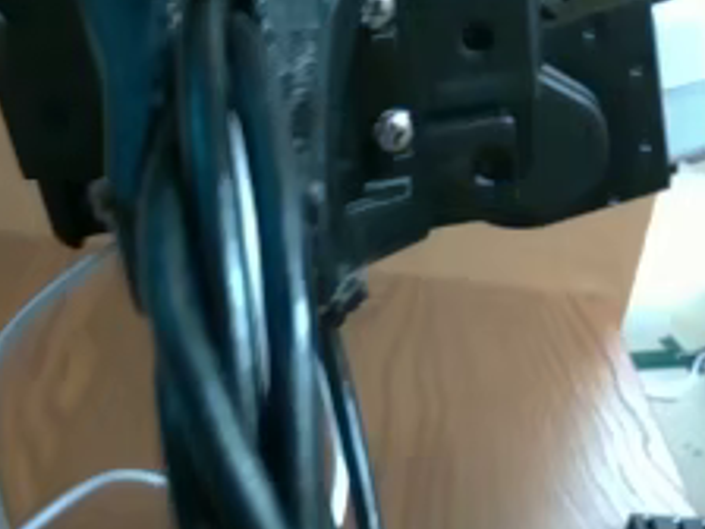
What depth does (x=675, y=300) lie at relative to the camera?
295.5 cm

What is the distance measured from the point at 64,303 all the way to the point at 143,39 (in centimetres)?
77.0

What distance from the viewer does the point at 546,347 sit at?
0.91 metres

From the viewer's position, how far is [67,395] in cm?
75.4

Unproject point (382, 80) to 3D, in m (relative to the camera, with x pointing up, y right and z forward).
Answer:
(0.032, 0.005, 0.185)

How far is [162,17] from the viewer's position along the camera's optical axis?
0.466 feet

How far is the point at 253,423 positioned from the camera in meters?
0.09

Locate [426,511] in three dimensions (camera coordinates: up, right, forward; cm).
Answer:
(-16.7, 4.9, 68.3)

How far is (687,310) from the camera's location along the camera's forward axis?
2923 millimetres

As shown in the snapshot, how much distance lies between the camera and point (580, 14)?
0.25 m

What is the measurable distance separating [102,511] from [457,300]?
0.44m

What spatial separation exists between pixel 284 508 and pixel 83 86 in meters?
0.12

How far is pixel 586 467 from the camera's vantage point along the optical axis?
0.75 meters

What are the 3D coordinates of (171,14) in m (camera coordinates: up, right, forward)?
(0.034, -0.025, 0.143)

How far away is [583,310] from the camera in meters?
0.99

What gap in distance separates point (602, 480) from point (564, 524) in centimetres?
6.6
